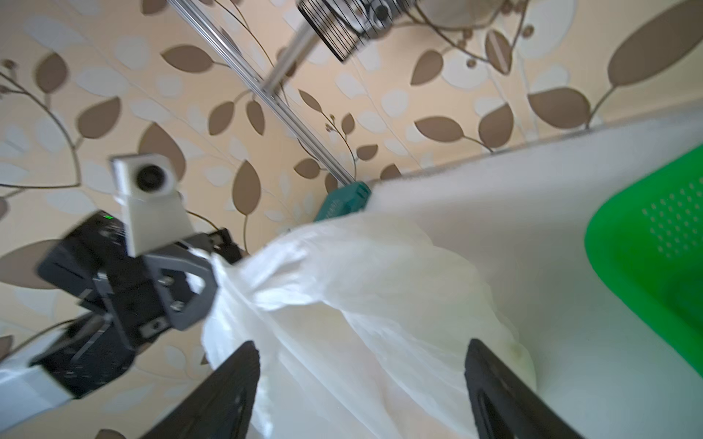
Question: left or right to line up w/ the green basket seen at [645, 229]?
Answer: Right.

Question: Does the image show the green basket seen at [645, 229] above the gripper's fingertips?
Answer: Yes.

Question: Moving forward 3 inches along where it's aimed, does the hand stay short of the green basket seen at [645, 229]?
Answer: Yes.

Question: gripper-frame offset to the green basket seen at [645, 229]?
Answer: 10.6 inches to the right / 1.1 inches down / 5.5 inches forward.

